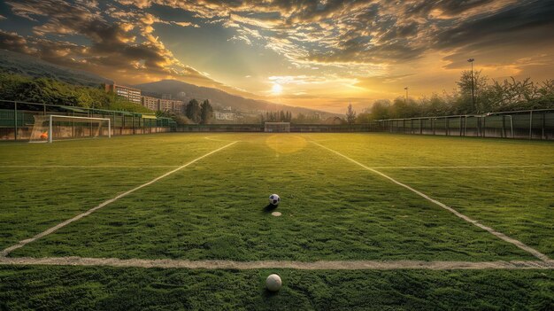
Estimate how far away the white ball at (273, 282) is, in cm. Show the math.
Endpoints: (273, 273), (273, 291)
Physical size ~ 16.1 cm
Size in pixels = 291 - 273 = 18 px
Focal length ~ 300 px
Distance = focal length * physical size / size in pixels = 300 * 16.1 / 18 = 268.3 cm
